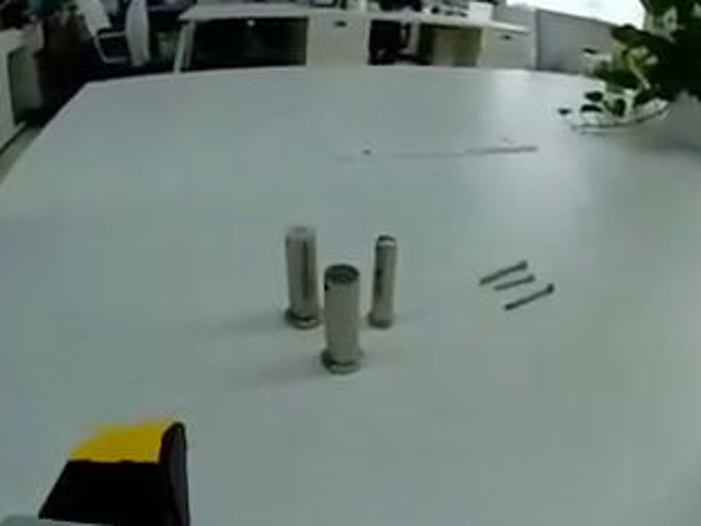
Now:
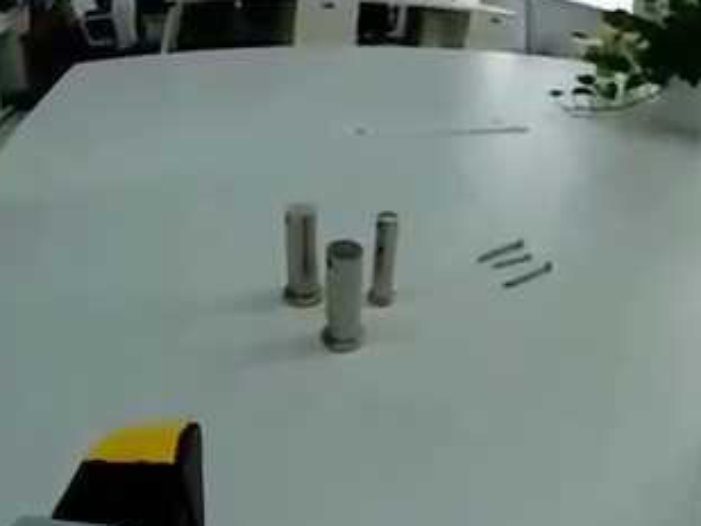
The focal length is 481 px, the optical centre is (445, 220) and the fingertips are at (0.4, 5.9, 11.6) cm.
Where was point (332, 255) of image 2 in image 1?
[329, 278]
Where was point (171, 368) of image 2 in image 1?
[172, 384]
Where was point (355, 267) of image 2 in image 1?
[352, 291]
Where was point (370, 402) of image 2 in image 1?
[370, 422]
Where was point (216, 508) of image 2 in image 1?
[207, 517]
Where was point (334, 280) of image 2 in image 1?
[331, 303]
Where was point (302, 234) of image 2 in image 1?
[302, 257]
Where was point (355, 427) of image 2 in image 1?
[351, 446]
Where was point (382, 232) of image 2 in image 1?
[380, 256]
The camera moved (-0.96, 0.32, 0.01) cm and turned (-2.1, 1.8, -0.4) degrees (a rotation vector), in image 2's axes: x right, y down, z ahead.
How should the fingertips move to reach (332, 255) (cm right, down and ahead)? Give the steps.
In image 1: (329, 278)
Lens distortion: small
Corrected for the turn = (329, 278) rotated by (2.1, -1.8, 0.4) degrees = (313, 260)
Parallax in x = 313 - 332 = -19 px
Pixels from centre = 313 - 445 = -132 px
Depth = (focal length * move right - pixels from centre * move ahead) / parallax = (481 * (-0.96) - (-132) * 0.01) / (-19) = (-461.76 - (-1.32)) / (-19) = -460.44 / (-19) = 24.2 cm
Right of the camera ~ -5.9 cm
Down from the camera ~ 1.8 cm
From the fingertips = (right, down, depth) - fingertips = (-5.9, 1.8, 24.2) - (0.4, 5.9, 11.6) = (-6.3, -4.1, 12.6) cm
Between the fingers? no
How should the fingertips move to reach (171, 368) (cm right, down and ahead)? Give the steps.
In image 1: (172, 384)
Lens distortion: too large to triangulate
Depth ~ 22.9 cm
Right of the camera ~ -15.4 cm
Down from the camera ~ 8.3 cm
From the fingertips = (right, down, depth) - fingertips = (-15.4, 8.3, 22.9) - (0.4, 5.9, 11.6) = (-15.8, 2.4, 11.3) cm
Between the fingers? no
